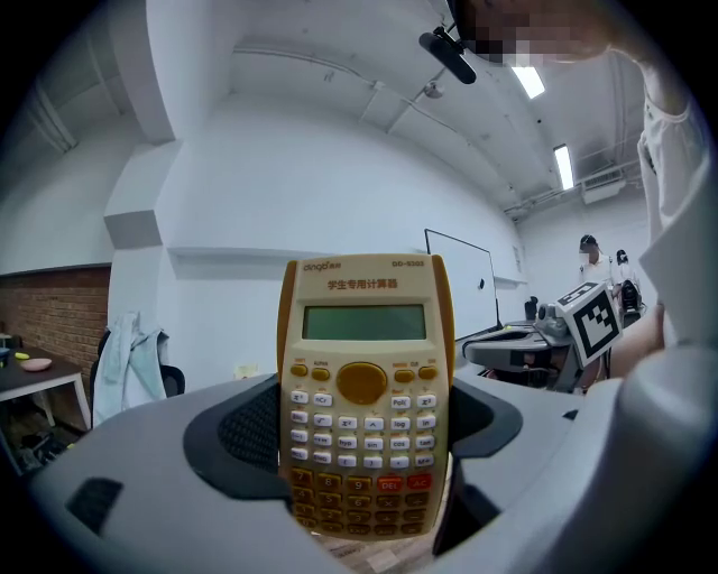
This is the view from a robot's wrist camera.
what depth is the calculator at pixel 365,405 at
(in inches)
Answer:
3.0 in
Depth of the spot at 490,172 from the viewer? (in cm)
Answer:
202.0 cm
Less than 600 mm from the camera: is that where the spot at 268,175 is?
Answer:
no
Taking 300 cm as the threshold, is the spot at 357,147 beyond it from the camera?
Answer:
no
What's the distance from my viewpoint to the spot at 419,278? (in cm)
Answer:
9.5 cm
